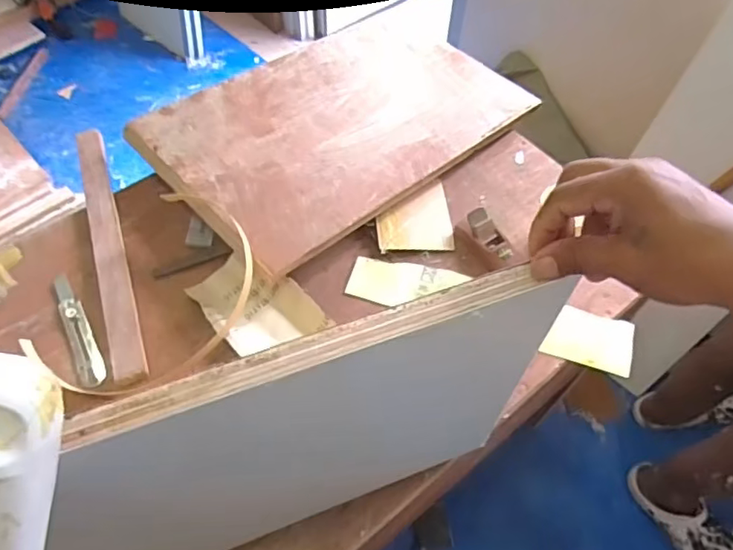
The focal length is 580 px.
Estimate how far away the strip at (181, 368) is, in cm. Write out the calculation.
Edges: (234, 217), (65, 389)
Real span parallel to the image plane ≈ 30.5 cm
Span in the image = √((234 − 65)² + (389 − 217)²) = 241 px
Depth = focal length × real span / span in the image = 580 × 30.5 / 241 = 73.4 cm
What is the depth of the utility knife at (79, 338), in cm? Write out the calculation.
Edges: (61, 274), (95, 388)
Real span parallel to the image plane ≈ 15.3 cm
Span in the image = √((95 − 61)² + (388 − 274)²) = 119 px
Depth = focal length × real span / span in the image = 580 × 15.3 / 119 = 74.6 cm
